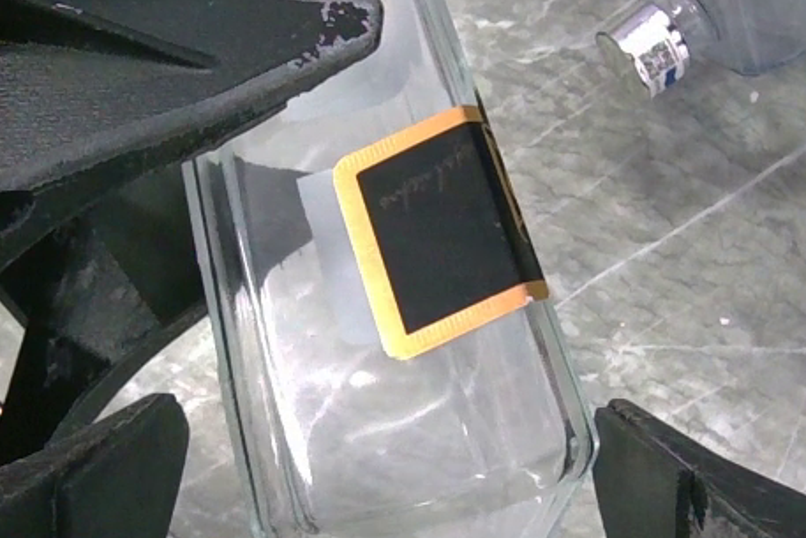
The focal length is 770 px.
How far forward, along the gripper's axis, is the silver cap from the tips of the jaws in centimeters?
Approx. 18.3 cm.
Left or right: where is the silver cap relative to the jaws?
Right.
